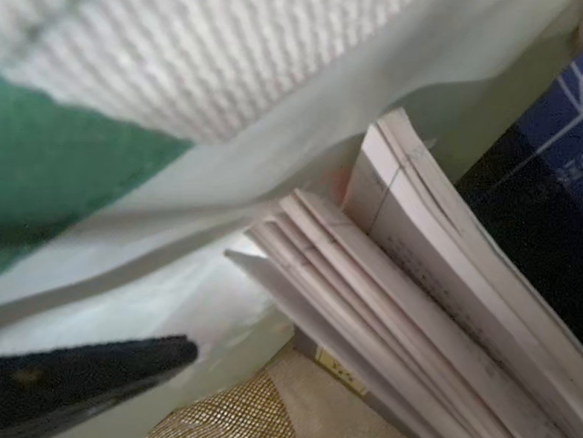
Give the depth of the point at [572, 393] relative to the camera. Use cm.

8.6 centimeters

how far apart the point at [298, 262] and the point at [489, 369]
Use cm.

4.2 centimeters

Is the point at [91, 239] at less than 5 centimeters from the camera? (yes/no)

no

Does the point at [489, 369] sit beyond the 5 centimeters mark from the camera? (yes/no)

yes

